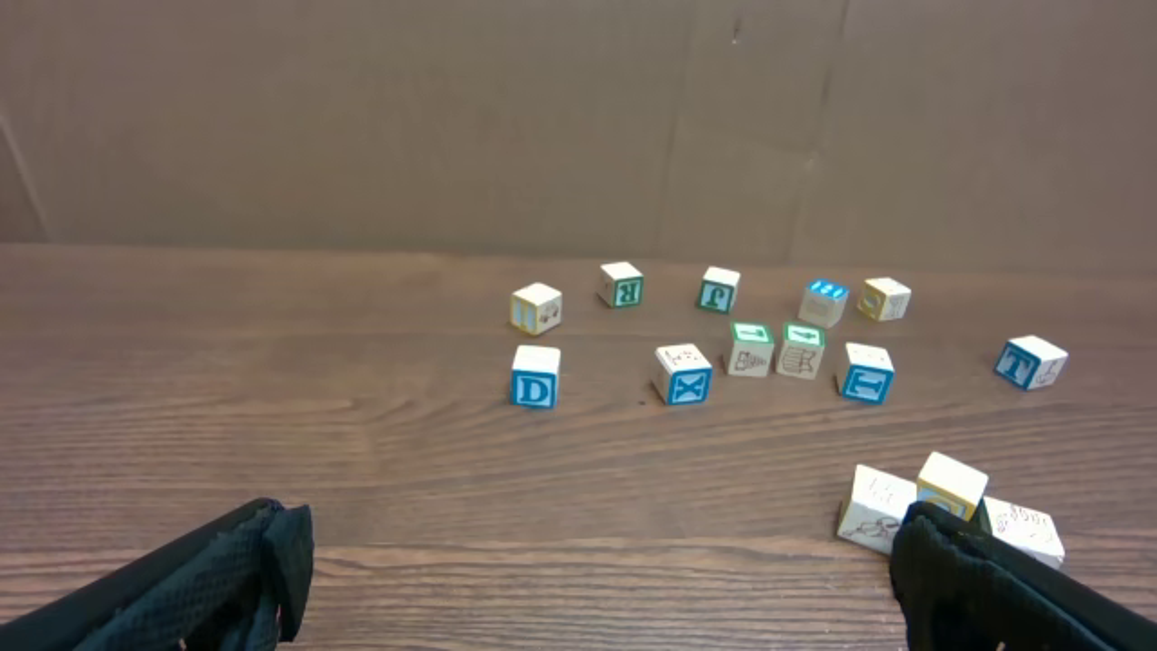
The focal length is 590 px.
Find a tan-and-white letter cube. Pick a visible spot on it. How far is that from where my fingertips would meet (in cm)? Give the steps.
Where the fingertips would meet: at (574, 535), depth ≈ 9.5 cm
Tan-and-white letter cube: at (536, 301), depth ≈ 46.5 cm
Forward = object depth - fingertip depth = 46.5 - 9.5 = 37.0 cm
Right of the fingertips ≈ -3.4 cm
Down from the fingertips ≈ -5.4 cm
Straight-line distance = √(forward² + right² + down²) = √(37.0² + (-3.4)² + (-5.4)²) = 37.5 cm
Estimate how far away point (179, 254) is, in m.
0.576
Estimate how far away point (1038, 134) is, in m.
0.601
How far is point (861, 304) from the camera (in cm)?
55.3
